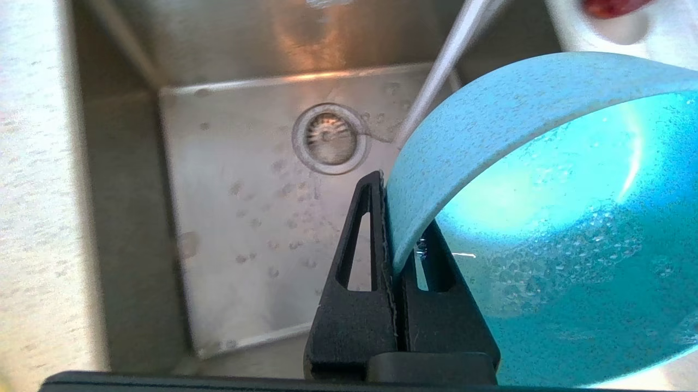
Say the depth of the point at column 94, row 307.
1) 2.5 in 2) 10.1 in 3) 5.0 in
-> 2)
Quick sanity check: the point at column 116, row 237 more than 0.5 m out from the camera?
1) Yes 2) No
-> 2)
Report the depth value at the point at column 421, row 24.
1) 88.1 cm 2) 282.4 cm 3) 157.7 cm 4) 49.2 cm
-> 4)
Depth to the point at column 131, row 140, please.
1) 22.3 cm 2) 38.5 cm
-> 2)
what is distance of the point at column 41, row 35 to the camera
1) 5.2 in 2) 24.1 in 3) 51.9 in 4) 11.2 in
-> 4)
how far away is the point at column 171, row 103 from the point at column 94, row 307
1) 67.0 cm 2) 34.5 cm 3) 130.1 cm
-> 2)
